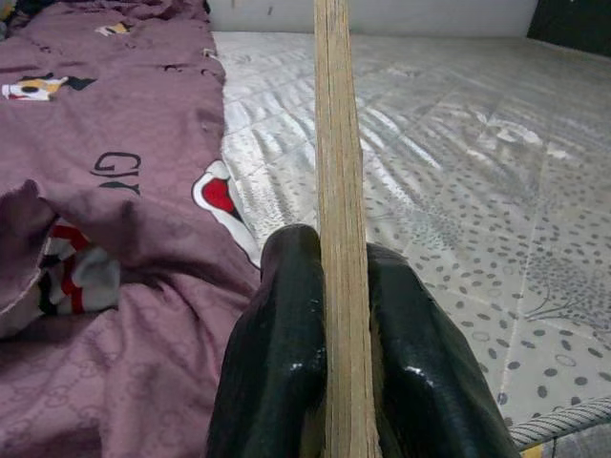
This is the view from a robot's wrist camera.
point 372,383 depth value = 64 millimeters
point 192,36 distance from point 116,37 = 175 millimeters
estimated depth of point 116,37 = 921 millimeters
